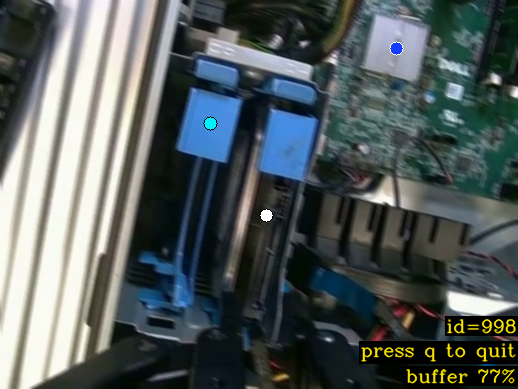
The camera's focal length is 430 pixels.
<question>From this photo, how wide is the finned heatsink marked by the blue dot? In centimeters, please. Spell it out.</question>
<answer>four centimetres</answer>
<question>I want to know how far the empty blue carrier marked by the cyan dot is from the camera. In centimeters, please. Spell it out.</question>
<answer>seventeen centimetres</answer>
